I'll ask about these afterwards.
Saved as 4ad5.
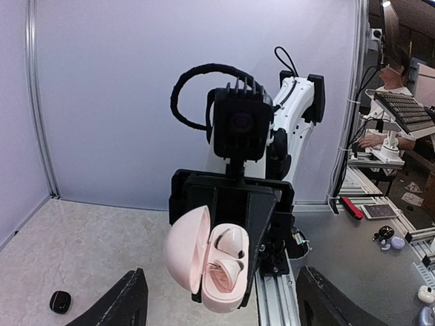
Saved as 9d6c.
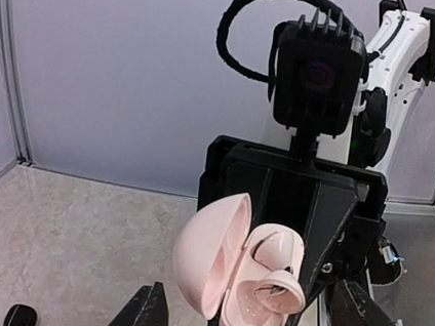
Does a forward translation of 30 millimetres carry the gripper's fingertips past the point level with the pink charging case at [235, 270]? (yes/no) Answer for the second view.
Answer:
Yes
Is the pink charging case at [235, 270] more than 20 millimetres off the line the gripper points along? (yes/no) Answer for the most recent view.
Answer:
No
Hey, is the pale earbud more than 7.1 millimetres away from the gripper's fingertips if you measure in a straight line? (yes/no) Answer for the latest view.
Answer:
Yes
